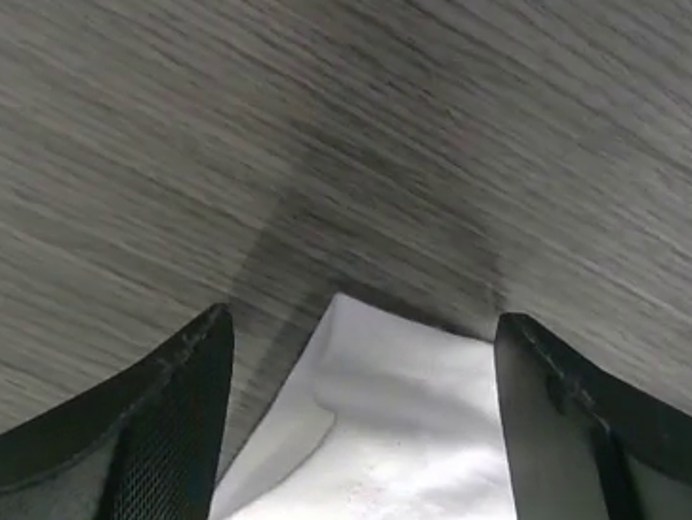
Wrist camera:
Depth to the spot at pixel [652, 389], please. It's about 0.167 metres away.
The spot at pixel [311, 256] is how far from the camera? About 0.151 metres from the camera.
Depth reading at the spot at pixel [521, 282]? Roughly 0.155 metres from the viewpoint.
